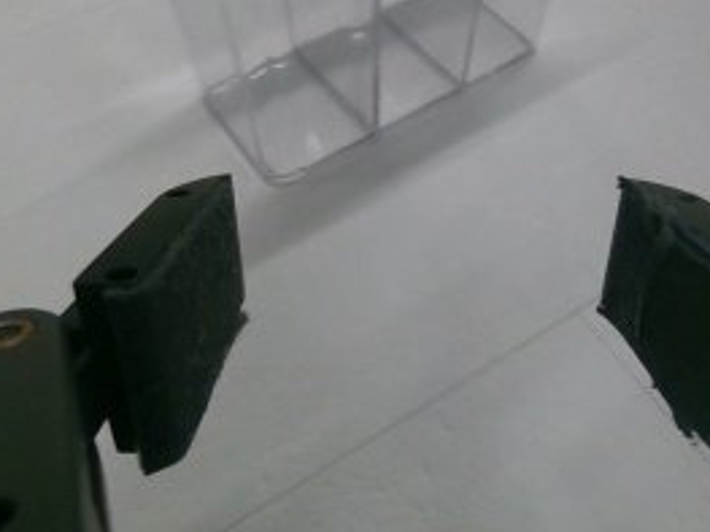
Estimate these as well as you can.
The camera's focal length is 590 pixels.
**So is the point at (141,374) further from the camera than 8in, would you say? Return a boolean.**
false

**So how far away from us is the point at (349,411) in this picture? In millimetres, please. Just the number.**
162

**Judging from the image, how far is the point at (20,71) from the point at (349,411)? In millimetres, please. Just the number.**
190

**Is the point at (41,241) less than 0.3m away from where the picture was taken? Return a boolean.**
true

